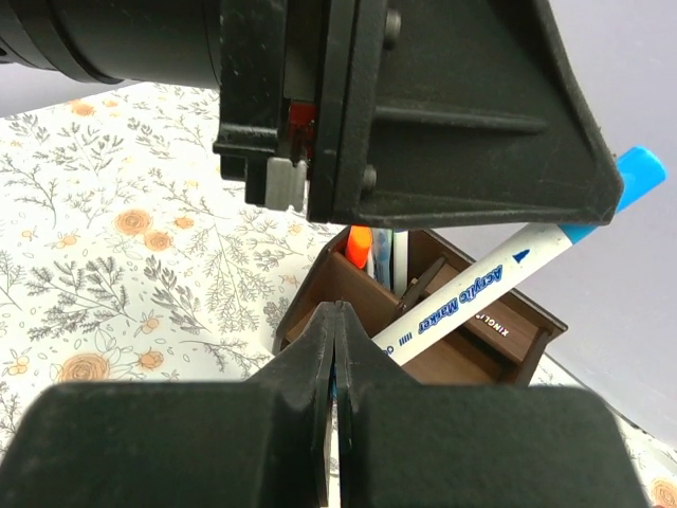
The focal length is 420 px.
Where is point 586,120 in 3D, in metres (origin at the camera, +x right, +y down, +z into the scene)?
(0.059, -0.033, 0.098)

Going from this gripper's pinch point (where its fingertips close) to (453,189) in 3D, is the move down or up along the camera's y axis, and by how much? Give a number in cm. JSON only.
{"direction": "up", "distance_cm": 3.6}

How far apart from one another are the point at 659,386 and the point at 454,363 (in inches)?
10.72

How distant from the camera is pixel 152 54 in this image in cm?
8.3

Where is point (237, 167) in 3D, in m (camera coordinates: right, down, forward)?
(-0.018, -0.016, 0.075)

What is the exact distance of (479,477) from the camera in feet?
0.097

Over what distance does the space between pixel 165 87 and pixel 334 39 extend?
0.675 m

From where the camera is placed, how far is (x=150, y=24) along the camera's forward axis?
0.254 ft

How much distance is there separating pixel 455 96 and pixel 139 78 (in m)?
0.072

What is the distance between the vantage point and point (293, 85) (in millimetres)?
76

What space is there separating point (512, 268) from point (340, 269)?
0.743ft

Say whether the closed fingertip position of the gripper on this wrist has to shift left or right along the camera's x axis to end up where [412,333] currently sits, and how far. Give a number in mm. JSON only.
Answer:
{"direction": "right", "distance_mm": 25}

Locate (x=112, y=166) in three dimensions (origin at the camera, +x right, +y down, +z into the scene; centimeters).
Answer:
(-28.4, -11.6, 51.8)

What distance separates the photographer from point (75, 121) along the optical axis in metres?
0.554

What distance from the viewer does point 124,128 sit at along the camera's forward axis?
22.31 inches

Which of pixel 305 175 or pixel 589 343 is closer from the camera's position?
pixel 305 175

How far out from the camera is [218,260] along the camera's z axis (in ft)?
1.536

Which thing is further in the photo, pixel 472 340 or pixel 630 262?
pixel 630 262

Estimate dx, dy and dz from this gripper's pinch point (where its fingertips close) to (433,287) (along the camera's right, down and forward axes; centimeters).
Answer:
(7.9, 0.5, 19.5)

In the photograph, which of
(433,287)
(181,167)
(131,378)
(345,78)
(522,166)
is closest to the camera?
(345,78)

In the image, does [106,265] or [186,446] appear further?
[106,265]

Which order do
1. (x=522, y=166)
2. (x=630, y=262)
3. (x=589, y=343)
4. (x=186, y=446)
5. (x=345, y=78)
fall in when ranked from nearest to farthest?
1. (x=186, y=446)
2. (x=345, y=78)
3. (x=522, y=166)
4. (x=630, y=262)
5. (x=589, y=343)

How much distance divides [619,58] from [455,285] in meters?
0.336

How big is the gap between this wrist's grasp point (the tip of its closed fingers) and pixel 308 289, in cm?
21.2

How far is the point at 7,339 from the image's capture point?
0.366 metres

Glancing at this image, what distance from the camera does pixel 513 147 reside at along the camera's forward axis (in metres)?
0.099

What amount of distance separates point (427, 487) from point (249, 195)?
2.20 inches
